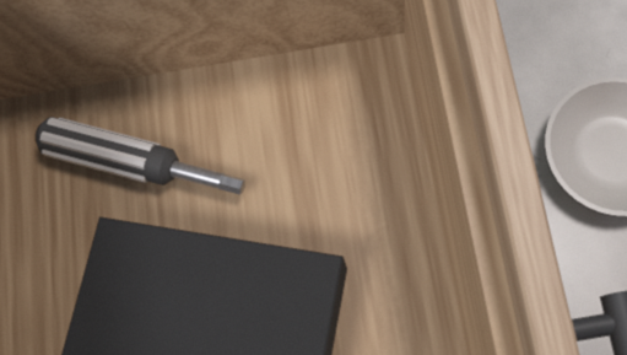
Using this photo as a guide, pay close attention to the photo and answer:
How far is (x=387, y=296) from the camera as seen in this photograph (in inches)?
12.65

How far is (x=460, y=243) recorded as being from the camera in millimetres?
271

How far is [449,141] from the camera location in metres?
0.26

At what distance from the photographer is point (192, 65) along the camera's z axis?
0.36m

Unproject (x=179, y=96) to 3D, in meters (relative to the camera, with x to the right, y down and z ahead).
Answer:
(-0.062, -0.037, 0.360)

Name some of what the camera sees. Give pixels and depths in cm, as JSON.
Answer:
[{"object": "screwdriver", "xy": [124, 155], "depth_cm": 33.4}]

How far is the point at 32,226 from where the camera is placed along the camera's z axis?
34.8 cm

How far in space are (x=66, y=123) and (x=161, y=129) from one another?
0.132 feet

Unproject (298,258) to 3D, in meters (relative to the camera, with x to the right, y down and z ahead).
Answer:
(-0.006, 0.032, 0.301)

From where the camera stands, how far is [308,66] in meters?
0.36

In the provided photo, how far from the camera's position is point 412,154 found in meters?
0.34

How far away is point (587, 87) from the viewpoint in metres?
0.48
